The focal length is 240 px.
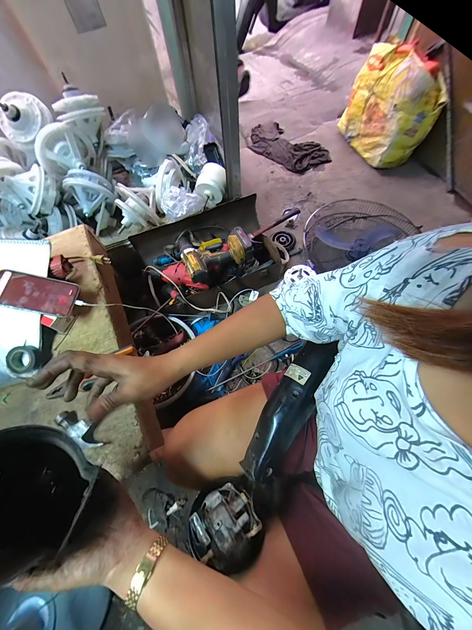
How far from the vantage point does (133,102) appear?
94.3cm

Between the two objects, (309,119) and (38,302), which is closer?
(38,302)

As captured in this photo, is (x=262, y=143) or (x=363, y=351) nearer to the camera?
(x=363, y=351)

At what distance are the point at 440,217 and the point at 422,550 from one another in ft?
4.350

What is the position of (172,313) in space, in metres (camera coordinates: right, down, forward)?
(-0.219, -0.005, 0.817)

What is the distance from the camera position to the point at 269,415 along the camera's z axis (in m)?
0.397

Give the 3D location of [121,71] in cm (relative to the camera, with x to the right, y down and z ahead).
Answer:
(-41.9, -89.2, 86.9)

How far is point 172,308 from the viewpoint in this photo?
32.10 inches

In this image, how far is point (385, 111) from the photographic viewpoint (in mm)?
1039

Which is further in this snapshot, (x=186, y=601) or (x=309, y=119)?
(x=309, y=119)

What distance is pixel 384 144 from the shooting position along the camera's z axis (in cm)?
109.5

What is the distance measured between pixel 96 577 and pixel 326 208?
1.261 m

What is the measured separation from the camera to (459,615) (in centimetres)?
16.8

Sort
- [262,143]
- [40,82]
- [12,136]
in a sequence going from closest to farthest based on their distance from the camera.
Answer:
1. [12,136]
2. [40,82]
3. [262,143]

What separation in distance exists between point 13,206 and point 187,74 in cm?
72.3

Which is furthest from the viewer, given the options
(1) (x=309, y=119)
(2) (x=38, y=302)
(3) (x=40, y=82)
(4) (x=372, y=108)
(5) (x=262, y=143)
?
(1) (x=309, y=119)

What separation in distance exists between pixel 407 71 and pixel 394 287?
1.286m

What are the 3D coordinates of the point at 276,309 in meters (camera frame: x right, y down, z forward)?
(0.067, -0.009, 0.391)

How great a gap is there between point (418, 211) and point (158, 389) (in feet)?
4.446

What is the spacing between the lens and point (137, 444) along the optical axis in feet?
1.480

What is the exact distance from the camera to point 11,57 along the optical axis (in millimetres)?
775

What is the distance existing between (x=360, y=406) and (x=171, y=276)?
0.693 metres

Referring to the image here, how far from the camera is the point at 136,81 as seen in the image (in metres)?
0.894
